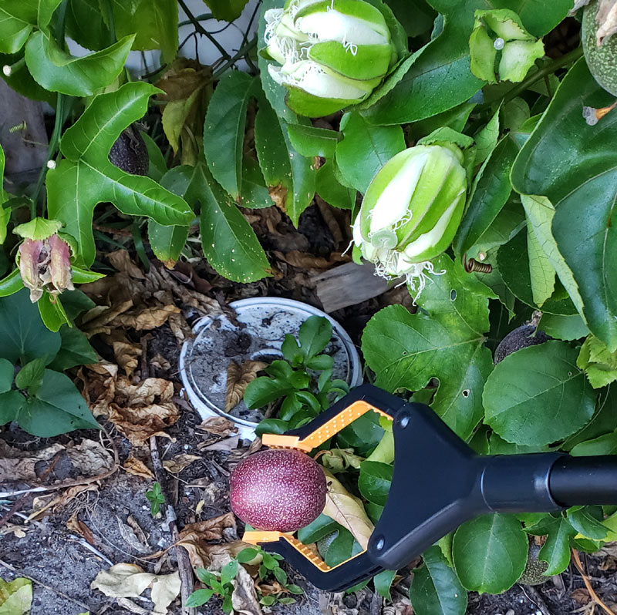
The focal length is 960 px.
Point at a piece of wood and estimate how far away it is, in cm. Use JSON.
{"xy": [348, 285], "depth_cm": 78.4}
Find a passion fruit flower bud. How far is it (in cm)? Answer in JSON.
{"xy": [412, 212], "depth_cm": 39.1}
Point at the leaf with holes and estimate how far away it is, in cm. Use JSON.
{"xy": [437, 345], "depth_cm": 54.9}
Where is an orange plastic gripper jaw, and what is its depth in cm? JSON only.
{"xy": [306, 445], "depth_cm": 58.7}
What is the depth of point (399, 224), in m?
0.39
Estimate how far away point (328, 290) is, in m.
0.78
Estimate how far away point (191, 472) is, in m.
0.74
